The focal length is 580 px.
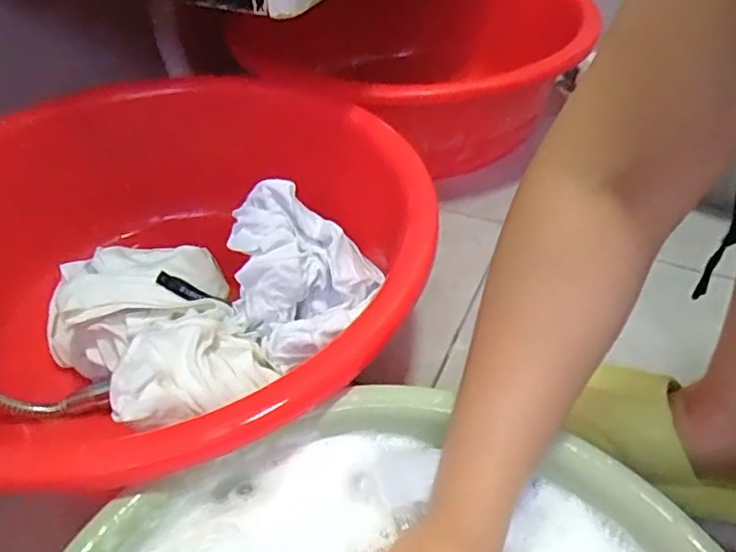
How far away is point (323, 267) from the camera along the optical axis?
19.77 inches

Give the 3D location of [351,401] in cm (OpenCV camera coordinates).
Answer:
(-1.1, 8.3, 38.3)

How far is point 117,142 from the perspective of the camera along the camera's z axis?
2.141 ft

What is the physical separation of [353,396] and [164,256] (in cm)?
24.1

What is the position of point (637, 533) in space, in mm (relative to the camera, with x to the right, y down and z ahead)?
(153, 146, 336)

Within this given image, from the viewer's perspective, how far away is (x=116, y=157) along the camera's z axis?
661 mm

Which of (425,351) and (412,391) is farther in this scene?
(425,351)

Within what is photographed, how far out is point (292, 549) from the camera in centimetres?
33.1

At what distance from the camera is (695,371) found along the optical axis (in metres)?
0.594

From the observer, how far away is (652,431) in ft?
1.489

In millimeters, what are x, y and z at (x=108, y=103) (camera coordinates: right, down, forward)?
(-285, -189, 628)

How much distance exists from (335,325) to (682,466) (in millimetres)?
286

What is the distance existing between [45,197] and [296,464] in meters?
0.473

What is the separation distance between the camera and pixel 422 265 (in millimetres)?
440

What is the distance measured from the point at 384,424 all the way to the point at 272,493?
84 millimetres

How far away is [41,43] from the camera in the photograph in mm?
727

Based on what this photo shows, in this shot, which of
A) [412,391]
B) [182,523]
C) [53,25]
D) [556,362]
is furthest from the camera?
[53,25]

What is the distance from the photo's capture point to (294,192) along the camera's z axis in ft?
1.647

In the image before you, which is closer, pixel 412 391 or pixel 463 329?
pixel 412 391

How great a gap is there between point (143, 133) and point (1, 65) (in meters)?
0.236

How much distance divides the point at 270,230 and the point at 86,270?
0.166 m

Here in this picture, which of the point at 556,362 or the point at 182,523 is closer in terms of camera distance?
the point at 556,362

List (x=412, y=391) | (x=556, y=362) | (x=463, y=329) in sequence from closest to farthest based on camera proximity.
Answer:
(x=556, y=362) → (x=412, y=391) → (x=463, y=329)
